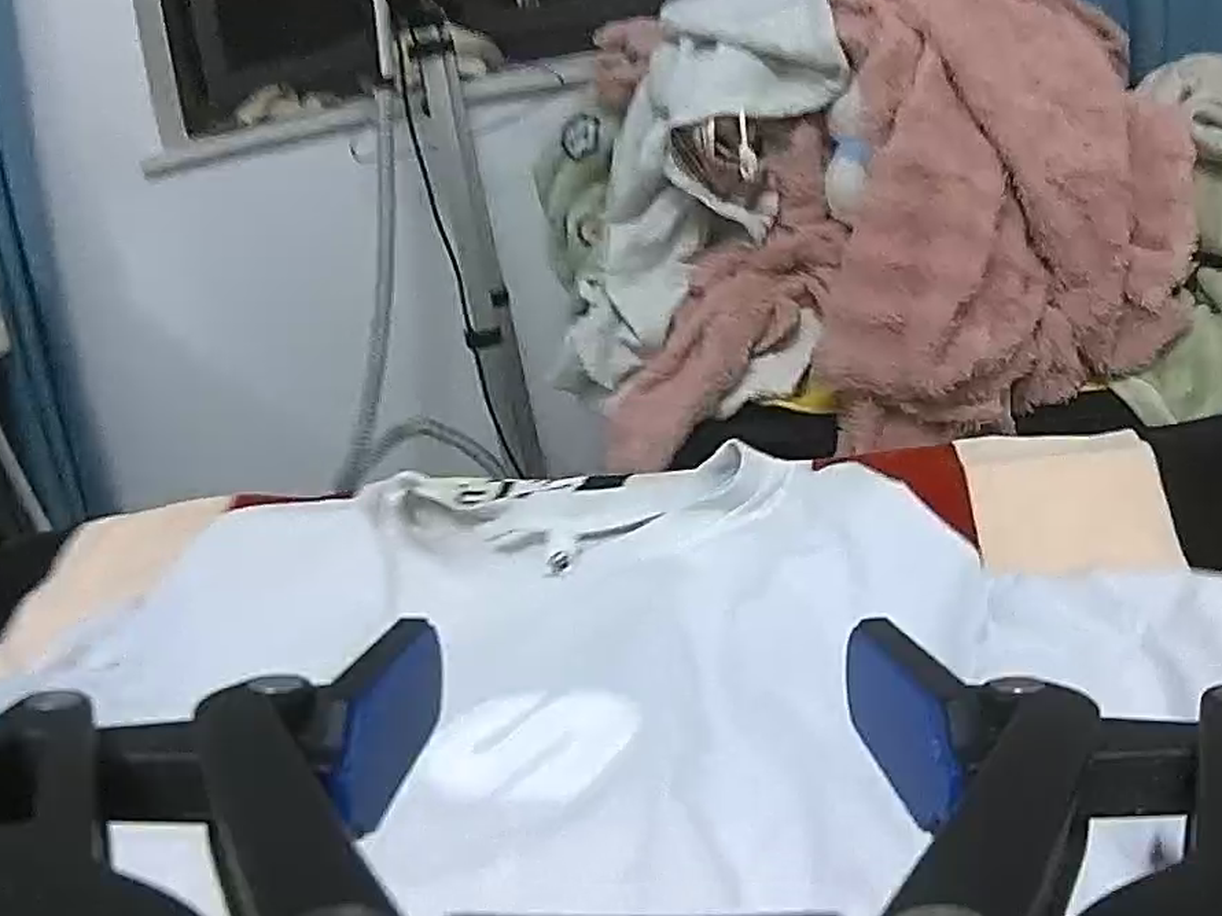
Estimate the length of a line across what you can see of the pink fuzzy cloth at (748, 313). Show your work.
Actual size ≈ 14.0 cm
Endpoints: (692, 277), (787, 339)
Size in pixels = sqrt((787 - 692)^2 + (339 - 277)^2) = 113 px
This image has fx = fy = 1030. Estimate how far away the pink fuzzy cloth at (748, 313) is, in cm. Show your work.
Distance from the camera = focal length * actual size / size in pixels = 1030 * 14.0 / 113 = 127.6 cm
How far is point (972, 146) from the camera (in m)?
1.03
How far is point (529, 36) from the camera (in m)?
1.68
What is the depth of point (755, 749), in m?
0.42
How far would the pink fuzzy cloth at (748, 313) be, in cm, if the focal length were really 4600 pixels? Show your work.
Distance from the camera = focal length * actual size / size in pixels = 4600 * 14.0 / 113 = 569.9 cm
